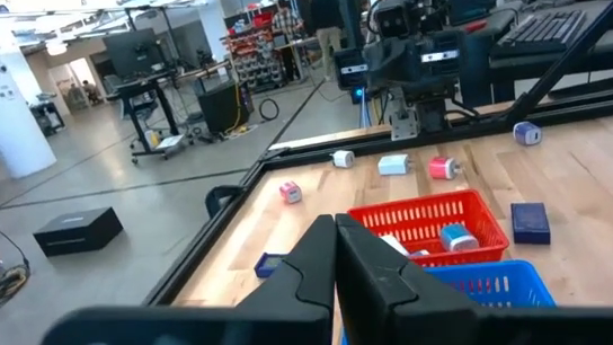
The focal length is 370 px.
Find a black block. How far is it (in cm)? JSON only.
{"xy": [78, 232], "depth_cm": 260.4}
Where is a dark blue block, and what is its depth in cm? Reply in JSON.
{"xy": [531, 228], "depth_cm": 39.6}
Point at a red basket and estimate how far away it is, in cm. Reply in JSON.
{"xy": [411, 219], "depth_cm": 44.3}
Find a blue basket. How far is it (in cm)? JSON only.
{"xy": [502, 284], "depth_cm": 30.9}
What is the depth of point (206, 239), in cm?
57.6
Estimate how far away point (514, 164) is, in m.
0.562
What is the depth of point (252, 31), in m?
4.999
